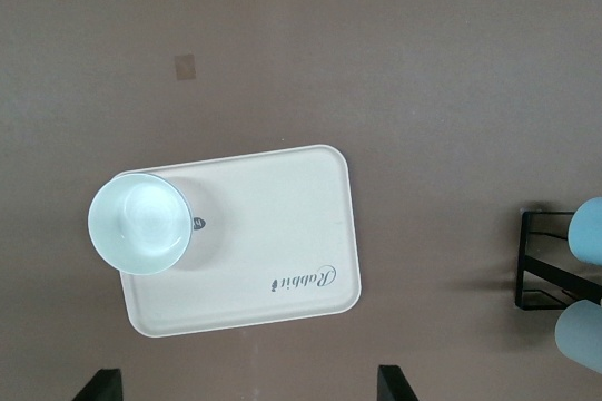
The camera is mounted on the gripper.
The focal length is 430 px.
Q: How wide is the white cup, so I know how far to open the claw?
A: 11.9cm
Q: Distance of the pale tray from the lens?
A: 55.9cm
